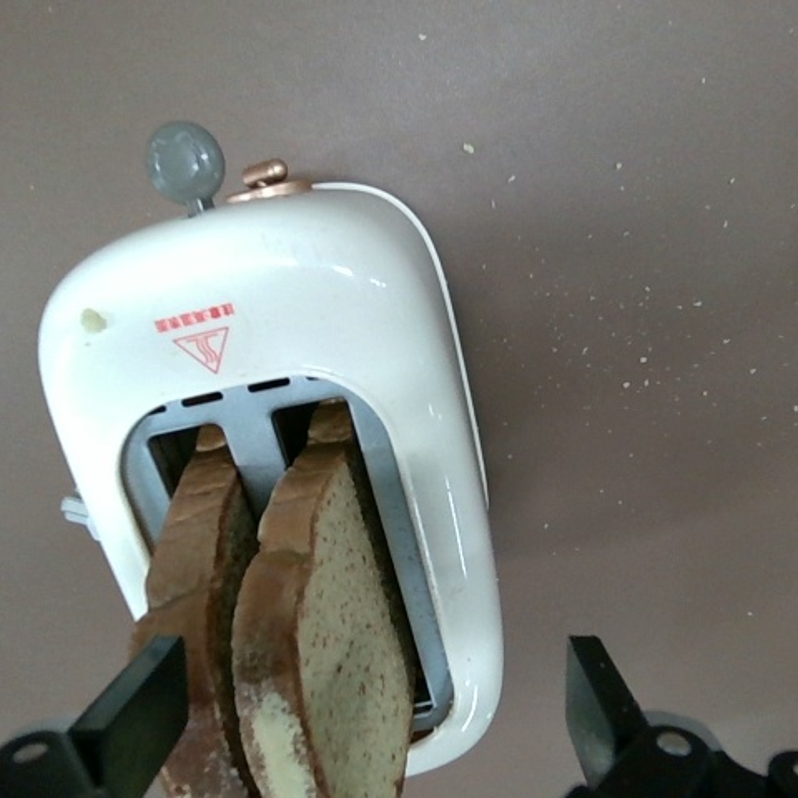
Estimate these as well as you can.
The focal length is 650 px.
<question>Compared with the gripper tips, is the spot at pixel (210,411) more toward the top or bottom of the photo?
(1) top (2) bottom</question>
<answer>(1) top</answer>
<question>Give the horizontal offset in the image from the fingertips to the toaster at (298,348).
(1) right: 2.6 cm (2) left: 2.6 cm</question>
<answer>(2) left: 2.6 cm</answer>
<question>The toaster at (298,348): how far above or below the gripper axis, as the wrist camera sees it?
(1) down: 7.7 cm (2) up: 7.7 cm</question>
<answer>(2) up: 7.7 cm</answer>
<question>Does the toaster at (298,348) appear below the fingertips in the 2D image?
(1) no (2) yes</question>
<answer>(1) no</answer>
